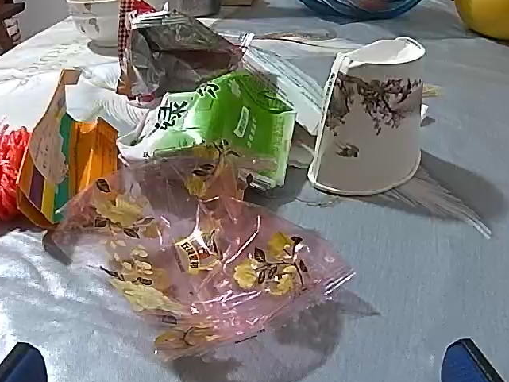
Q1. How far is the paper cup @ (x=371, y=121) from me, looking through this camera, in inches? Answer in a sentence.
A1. The estimated depth of the paper cup @ (x=371, y=121) from the camera is 10.2 in.

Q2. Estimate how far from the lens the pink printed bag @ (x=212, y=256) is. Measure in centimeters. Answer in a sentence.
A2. In this image, the depth of the pink printed bag @ (x=212, y=256) is roughly 22.0 cm.

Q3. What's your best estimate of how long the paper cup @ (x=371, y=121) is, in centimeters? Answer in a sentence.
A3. The true length of the paper cup @ (x=371, y=121), not its pixel size, is 9.0 cm.

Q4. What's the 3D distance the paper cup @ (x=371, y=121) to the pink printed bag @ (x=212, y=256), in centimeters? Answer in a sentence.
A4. A straight line from the paper cup @ (x=371, y=121) to the pink printed bag @ (x=212, y=256) would be 11.6 cm long.

